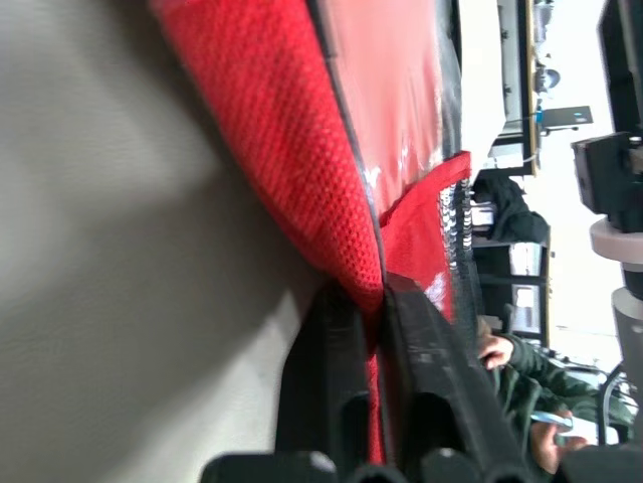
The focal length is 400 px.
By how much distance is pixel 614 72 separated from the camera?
15.2cm

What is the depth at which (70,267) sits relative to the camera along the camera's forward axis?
6.2cm

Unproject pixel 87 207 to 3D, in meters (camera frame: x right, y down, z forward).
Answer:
(-0.038, -0.007, 0.063)

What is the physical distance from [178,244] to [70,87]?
0.031 m

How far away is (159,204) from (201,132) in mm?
16

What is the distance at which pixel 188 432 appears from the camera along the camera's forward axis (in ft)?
0.267

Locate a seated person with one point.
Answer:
(511, 368)

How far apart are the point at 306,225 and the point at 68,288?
4.0 centimetres

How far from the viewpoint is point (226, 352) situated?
0.288 ft

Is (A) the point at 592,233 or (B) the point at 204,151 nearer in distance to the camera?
(B) the point at 204,151

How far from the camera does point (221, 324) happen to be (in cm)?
8.5

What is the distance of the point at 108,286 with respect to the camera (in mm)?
67

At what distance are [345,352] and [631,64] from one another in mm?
160

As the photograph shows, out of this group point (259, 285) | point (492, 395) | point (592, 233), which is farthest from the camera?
point (592, 233)

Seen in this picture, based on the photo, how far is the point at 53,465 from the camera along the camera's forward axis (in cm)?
6.2

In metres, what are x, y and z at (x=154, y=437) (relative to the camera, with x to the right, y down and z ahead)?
(-0.032, 0.036, 0.075)

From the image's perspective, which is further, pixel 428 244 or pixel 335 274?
pixel 428 244

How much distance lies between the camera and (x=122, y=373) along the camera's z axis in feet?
0.228
